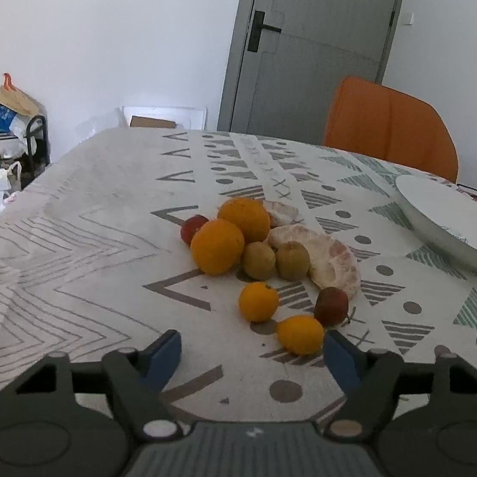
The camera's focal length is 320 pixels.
In this photo, the way the red fruit at [191, 220] must go, left or right, to reach the white plate at [445, 217] is right.
The white plate at [445, 217] sits, compared with the small orange fruit at [258, 302], to the right in the photo.
the on-screen vertical direction for getting the small orange fruit at [258, 302] to the red fruit at [191, 220] is up
In this picture, the patterned cloth at [85, 269] is positioned, with respect to the red fruit at [191, 220], to the left.
Along the camera's depth axis, the patterned cloth at [85, 269] relative to the white plate at [445, 217] is closer.
toward the white plate at [445, 217], the camera-relative depth direction for the small orange fruit at [258, 302]: farther
Along the image's vertical axis, the white plate at [445, 217] is displaced from the small orange fruit at [258, 302] in this direction: up.
the white plate at [445, 217] is the destination; in depth from the camera, the red fruit at [191, 220] goes farther
